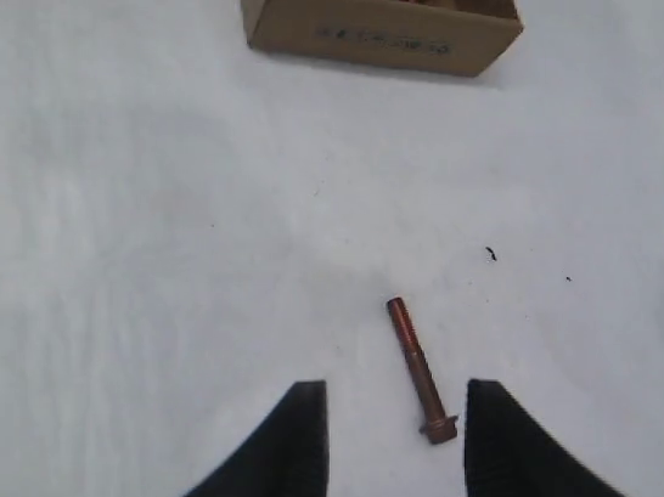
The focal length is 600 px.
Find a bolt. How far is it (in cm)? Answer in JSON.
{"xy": [420, 371], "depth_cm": 28.5}
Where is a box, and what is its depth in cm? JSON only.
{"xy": [378, 41], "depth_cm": 32.2}
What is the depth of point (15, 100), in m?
0.241
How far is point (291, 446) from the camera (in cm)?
8.9
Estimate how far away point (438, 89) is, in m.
0.350
